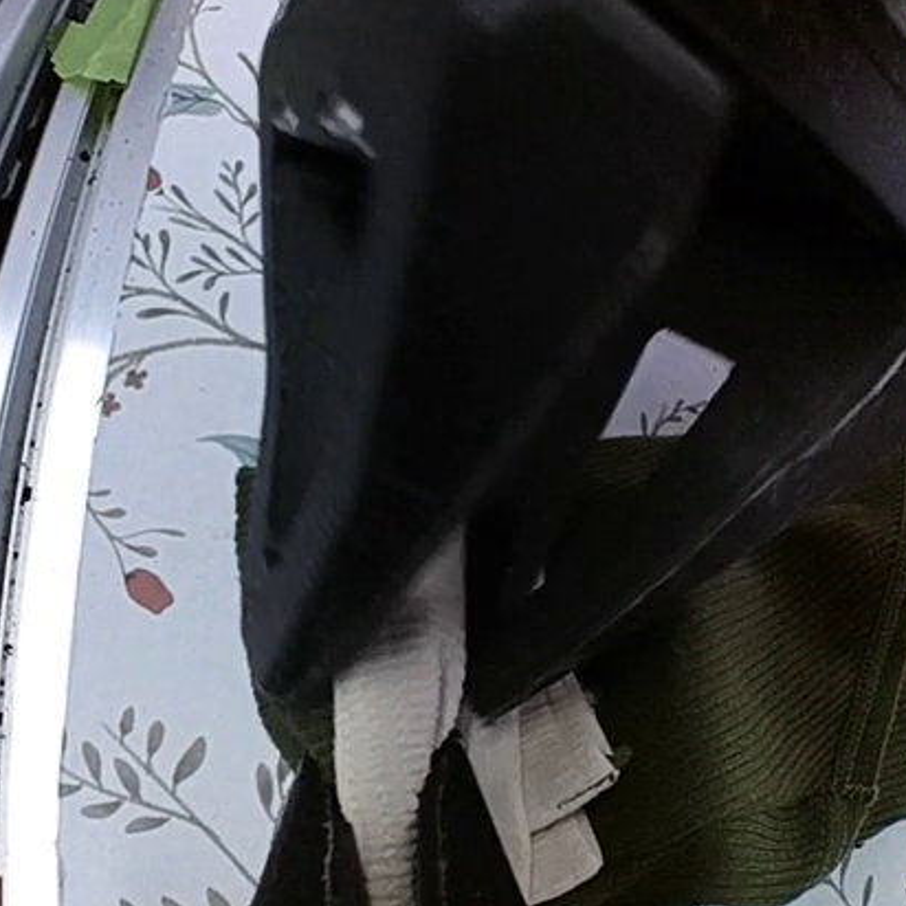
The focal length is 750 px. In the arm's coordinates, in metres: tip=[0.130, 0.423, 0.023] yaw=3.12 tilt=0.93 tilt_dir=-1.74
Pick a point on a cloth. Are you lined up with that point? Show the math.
Cloth: pixel (852, 682)
Going straight down, the gripper lands at: (385, 776)
Offset right in the picture ≈ 0.079 m
Offset up in the picture ≈ 0.007 m
Picture right, in the arm's axes = (cos(yaw), sin(yaw)) = (cos(3.12), sin(3.12)) = (-1.000, 0.022)
Picture up, in the arm's axes = (-sin(yaw), cos(yaw)) = (-0.022, -1.000)
Move = offset right * picture right + offset up * picture up = 0.079 * (-1.000, 0.022) + 0.007 * (-0.022, -1.000) = (-0.079, -0.005) m
New position = tip + move = (0.130, 0.423) + (-0.079, -0.005) = (0.051, 0.418) m
Distance to move = sqrt((-0.079)^2 + (-0.005)^2) = 0.079 m
Lined up (within 0.02 m)? 0.079 >= 0.02, so no
